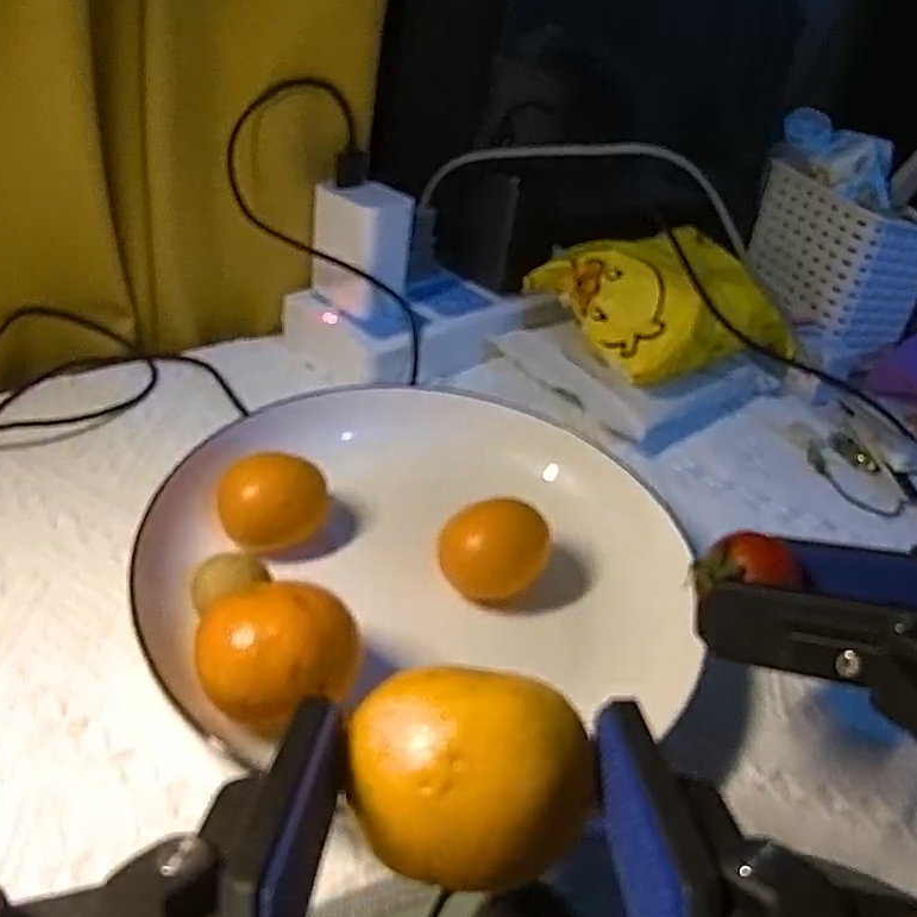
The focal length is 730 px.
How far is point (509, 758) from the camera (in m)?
0.104
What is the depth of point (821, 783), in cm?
21.0
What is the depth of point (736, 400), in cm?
36.8
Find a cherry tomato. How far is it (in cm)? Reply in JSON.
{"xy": [742, 557], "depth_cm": 16.1}
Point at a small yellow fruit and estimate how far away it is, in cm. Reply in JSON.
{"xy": [471, 771], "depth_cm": 10.2}
